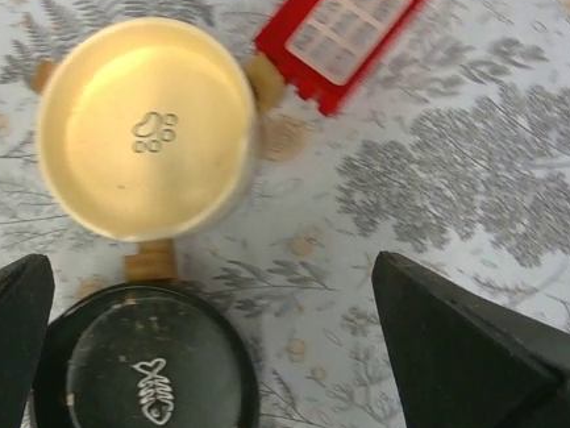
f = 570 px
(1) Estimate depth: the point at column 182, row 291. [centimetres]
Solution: 30.1
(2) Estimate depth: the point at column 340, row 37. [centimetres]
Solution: 36.0
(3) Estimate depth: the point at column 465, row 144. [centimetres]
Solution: 35.3
